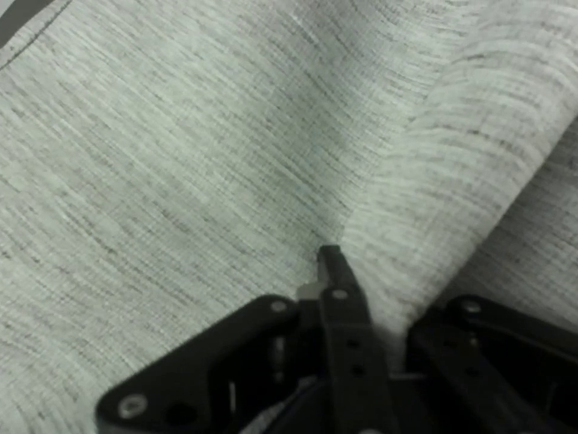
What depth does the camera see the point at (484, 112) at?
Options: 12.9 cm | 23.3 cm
12.9 cm
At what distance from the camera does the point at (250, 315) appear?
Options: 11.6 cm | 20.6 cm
11.6 cm
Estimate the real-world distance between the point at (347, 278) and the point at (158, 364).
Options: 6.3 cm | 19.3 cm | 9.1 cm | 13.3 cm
6.3 cm
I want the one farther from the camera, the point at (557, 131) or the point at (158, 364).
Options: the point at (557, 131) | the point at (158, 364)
the point at (557, 131)
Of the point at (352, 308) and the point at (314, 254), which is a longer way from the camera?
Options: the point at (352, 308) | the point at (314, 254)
the point at (314, 254)
